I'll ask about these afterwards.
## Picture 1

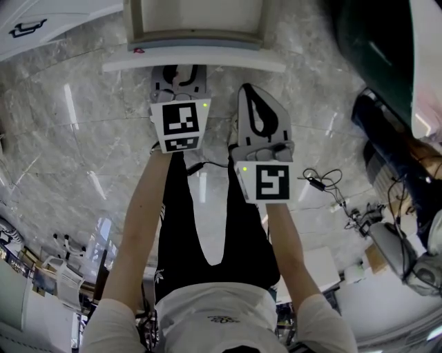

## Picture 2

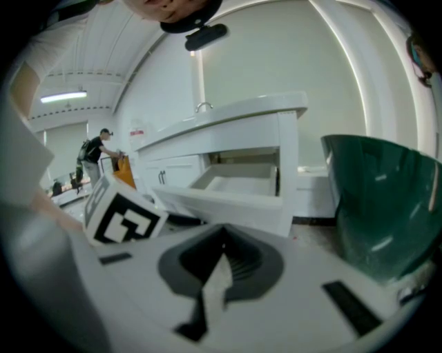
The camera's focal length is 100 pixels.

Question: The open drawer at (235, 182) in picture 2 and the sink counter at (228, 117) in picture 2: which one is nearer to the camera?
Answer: The sink counter.

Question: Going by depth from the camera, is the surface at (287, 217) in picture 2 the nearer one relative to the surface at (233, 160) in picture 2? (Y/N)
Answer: Y.

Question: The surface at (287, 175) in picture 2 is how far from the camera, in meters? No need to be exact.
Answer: 0.27 meters.

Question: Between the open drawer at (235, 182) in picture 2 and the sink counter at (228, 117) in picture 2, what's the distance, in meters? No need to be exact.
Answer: 0.23 meters.

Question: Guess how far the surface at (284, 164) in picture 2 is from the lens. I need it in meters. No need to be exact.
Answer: 0.27 meters.

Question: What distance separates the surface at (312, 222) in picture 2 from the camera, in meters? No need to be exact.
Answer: 0.63 meters.

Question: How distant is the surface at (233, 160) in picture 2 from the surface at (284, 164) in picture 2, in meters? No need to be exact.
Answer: 0.57 meters.

